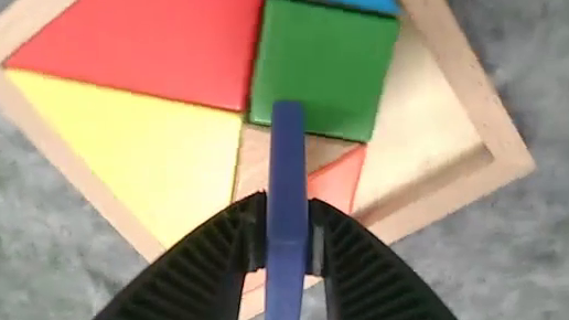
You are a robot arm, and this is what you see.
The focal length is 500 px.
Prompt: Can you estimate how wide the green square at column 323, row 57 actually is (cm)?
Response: 3.7 centimetres.

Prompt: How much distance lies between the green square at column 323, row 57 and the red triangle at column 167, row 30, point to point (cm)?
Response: 4.6 centimetres.

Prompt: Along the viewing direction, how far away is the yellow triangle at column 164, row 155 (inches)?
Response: 6.4 inches.

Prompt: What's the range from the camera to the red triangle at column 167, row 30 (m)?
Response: 0.146 metres.

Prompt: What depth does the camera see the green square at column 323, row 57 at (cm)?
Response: 14.4 centimetres.

